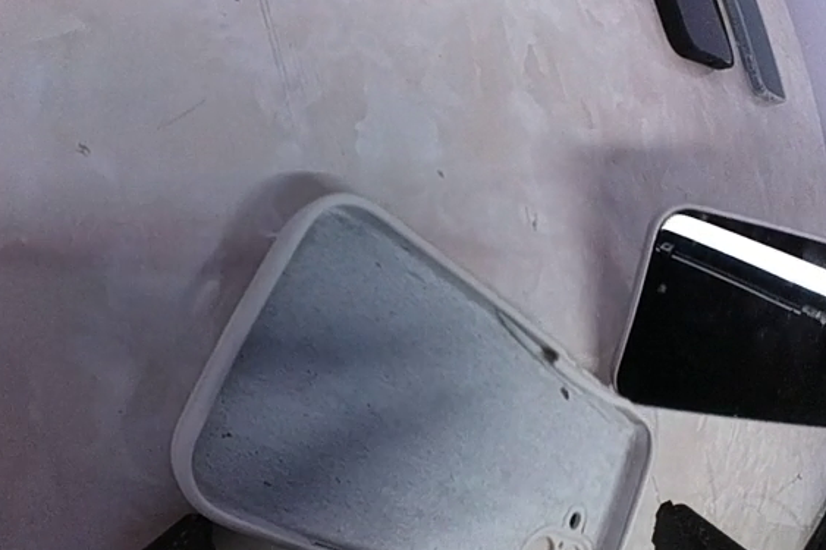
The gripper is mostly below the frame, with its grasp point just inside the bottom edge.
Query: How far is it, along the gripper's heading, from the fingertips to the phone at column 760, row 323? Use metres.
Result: 0.064 metres
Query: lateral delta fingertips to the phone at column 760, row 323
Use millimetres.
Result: right 109 millimetres
